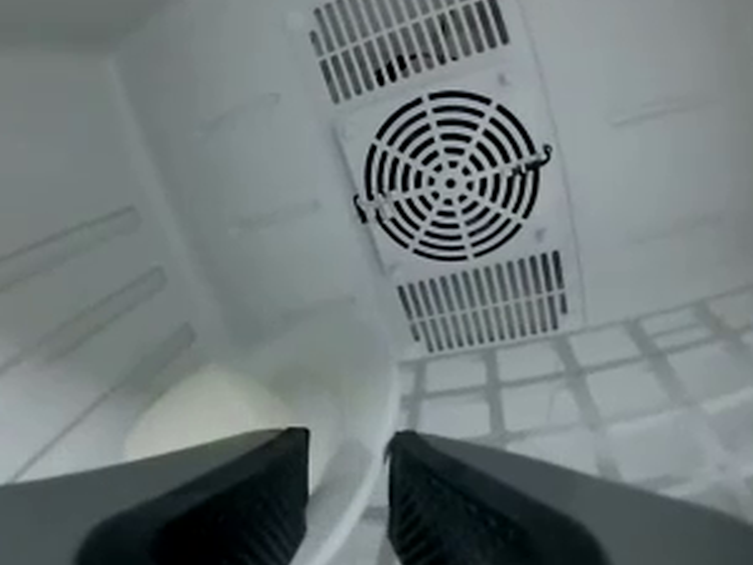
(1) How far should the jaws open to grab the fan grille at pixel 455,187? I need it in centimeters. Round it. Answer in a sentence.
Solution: Measured across, the fan grille at pixel 455,187 comes to 8 cm.
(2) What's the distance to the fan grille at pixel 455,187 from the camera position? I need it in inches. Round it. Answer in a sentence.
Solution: The fan grille at pixel 455,187 sits 7 in from the camera.
